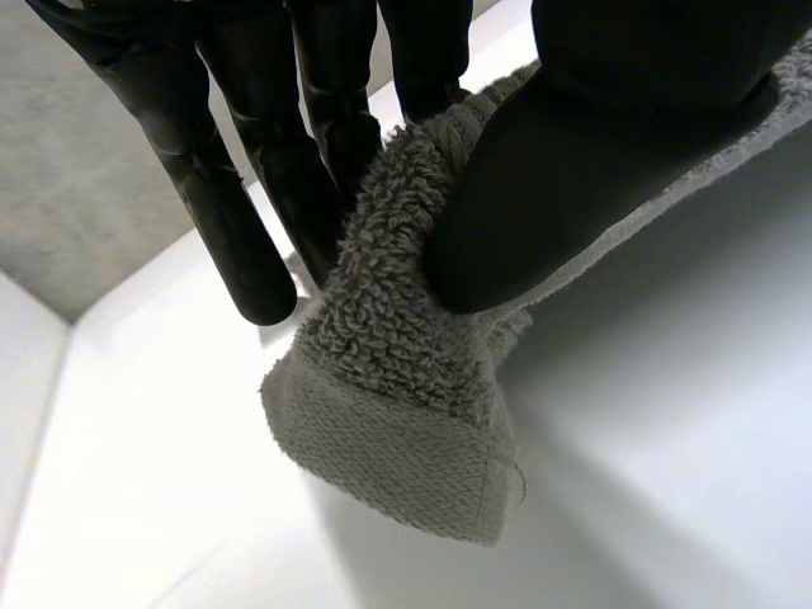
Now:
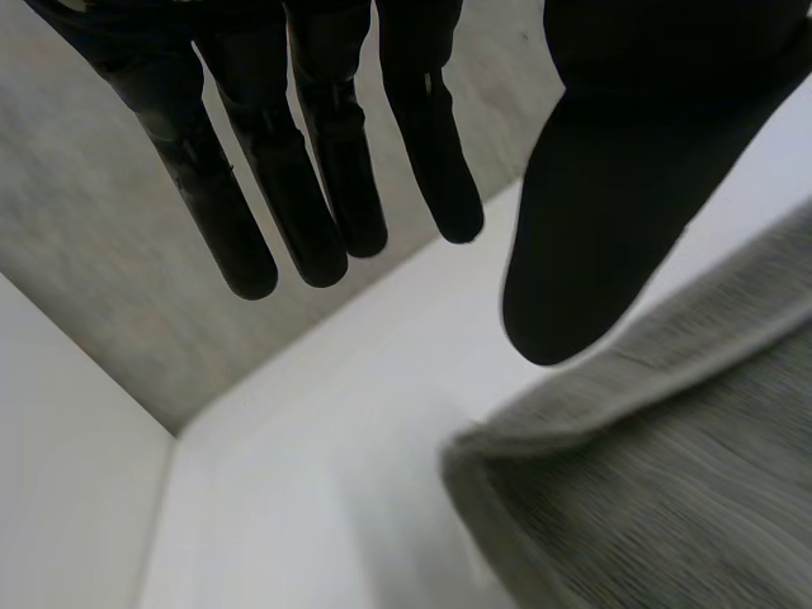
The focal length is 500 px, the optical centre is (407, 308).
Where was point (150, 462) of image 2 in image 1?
[45, 341]
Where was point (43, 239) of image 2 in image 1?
out of view
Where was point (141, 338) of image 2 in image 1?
[23, 227]
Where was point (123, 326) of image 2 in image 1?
[1, 214]
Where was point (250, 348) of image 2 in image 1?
[142, 238]
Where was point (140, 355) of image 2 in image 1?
[23, 245]
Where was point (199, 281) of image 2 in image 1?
[81, 168]
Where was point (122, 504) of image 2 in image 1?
[17, 369]
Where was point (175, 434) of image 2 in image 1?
[72, 323]
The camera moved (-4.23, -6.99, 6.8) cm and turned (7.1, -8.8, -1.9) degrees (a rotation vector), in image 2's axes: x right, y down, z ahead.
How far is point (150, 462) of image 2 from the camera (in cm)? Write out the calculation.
In image 1: (45, 341)
Lens distortion: small
Corrected for the turn = (45, 341) rotated by (-7.1, 8.8, 1.9) degrees = (145, 388)
Parallax in y = 388 - 462 = -74 px
Pixels from centre = 388 - 308 = 80 px
Depth = (focal length * move down - pixels from centre * move ahead) / parallax = (500 * (-6.99) - 80 * 6.8) / (-74) = (-3495 - 544) / (-74) = -4039 / (-74) = 54.6 cm
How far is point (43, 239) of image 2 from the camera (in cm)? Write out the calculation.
In image 1: out of view, so can't triangulate
Estimated depth ≈ 54.0 cm
